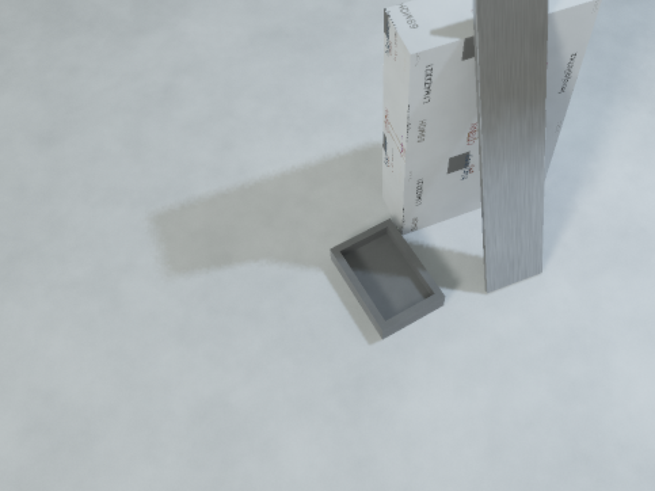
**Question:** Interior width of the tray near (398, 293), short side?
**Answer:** 3.8 centimeters

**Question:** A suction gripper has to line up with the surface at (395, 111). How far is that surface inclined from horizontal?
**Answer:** 90°

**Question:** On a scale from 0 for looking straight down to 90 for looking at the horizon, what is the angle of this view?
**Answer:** 30°

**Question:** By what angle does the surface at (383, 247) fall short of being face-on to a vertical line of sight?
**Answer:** 0°

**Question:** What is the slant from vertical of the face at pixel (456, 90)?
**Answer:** 0°

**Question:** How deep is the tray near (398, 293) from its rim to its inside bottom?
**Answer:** 0.9 centimeters

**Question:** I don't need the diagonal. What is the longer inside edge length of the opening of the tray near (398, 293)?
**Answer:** 6.1 centimeters

